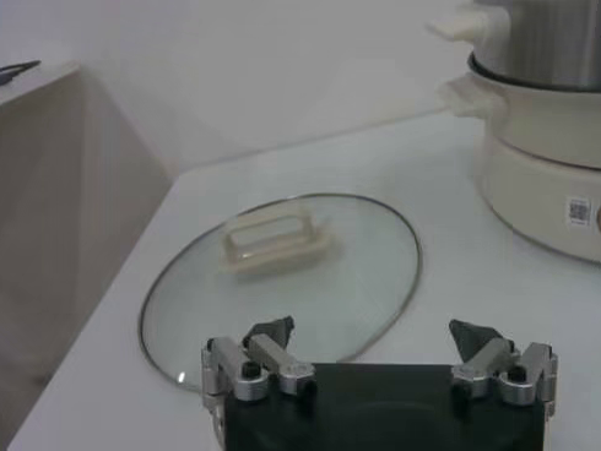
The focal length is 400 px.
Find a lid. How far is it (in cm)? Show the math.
Pixel: (280, 284)
Endpoints: (140, 315), (421, 257)
Size in the image = sqrt((421 - 140)^2 + (315 - 257)^2) = 287 px
Real size: about 28.0 cm
Depth = focal length * real size / size in the image = 400 * 28.0 / 287 = 39.0 cm
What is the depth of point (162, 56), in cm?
60.6
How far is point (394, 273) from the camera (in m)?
0.374
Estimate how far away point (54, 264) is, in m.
0.780
